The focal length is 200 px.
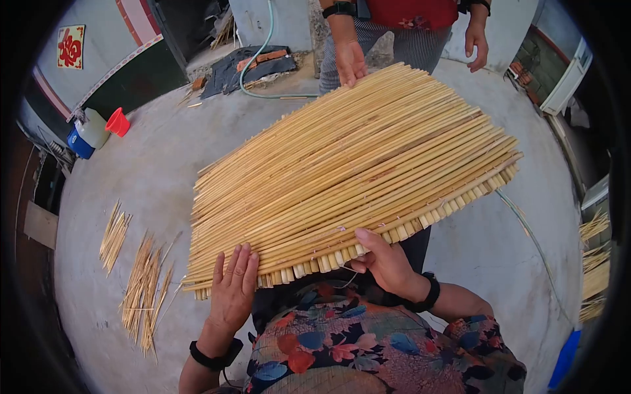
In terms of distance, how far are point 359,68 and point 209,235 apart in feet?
1.805

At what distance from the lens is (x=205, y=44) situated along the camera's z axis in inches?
54.68

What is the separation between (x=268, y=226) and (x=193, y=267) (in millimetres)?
243

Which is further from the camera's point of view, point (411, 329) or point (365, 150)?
point (365, 150)

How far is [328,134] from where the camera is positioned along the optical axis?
38.2cm

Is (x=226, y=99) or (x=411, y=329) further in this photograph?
(x=226, y=99)

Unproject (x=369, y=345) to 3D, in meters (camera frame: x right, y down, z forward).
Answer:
(0.065, 0.183, 0.189)

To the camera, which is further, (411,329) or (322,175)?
(322,175)

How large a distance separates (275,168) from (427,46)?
600 mm

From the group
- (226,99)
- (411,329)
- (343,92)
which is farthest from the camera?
(226,99)

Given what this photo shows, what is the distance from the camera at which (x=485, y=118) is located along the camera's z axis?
23.2 centimetres

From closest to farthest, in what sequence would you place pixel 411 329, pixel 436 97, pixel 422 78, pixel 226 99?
pixel 411 329 < pixel 436 97 < pixel 422 78 < pixel 226 99

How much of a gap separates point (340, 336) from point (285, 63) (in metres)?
1.584

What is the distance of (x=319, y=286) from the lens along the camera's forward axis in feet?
1.269

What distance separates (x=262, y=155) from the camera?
0.453 metres

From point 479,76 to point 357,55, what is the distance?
1.820 m

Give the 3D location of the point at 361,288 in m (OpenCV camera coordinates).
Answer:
(0.098, 0.202, 0.400)

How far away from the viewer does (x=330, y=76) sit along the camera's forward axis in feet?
2.140

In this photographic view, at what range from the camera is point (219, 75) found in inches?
53.08

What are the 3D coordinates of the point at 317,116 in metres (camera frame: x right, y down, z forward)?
(0.002, -0.176, 0.432)

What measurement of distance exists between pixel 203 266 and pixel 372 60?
4.888 ft

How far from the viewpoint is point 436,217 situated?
0.227m

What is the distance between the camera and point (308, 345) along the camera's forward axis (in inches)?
8.00
